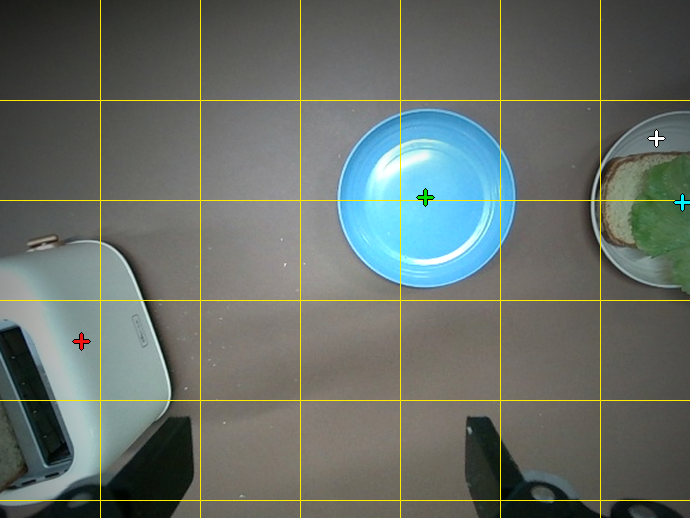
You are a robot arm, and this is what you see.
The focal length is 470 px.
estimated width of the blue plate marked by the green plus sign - 0.199 m.
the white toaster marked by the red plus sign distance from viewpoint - 0.416 m.
